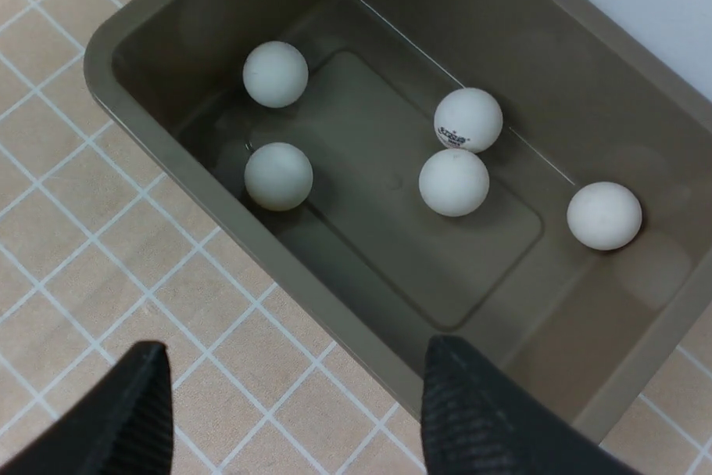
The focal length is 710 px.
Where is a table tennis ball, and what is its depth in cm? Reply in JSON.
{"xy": [277, 73], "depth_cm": 42.7}
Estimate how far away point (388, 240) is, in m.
0.427
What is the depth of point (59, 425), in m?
0.089
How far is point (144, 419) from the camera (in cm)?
9.7
